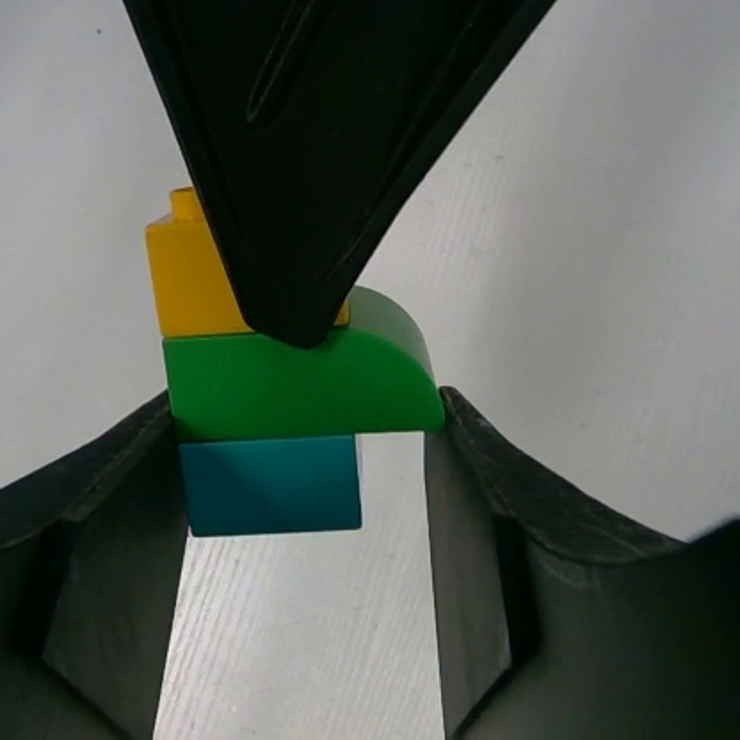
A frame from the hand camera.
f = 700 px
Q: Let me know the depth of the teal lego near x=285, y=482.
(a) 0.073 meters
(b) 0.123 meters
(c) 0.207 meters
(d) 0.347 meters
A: b
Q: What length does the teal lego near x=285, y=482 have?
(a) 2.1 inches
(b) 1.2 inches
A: b
